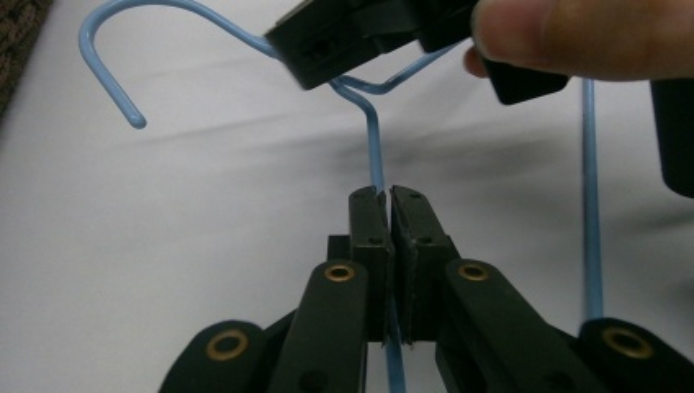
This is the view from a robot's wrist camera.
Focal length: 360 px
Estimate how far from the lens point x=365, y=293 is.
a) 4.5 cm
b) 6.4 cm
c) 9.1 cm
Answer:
b
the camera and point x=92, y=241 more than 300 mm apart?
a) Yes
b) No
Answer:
b
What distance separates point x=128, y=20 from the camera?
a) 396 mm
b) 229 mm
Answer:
b
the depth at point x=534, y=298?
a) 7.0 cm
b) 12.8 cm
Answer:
b
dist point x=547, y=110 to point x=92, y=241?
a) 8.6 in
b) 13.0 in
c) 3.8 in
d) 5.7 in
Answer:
a
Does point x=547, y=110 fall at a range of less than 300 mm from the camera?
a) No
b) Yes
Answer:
b
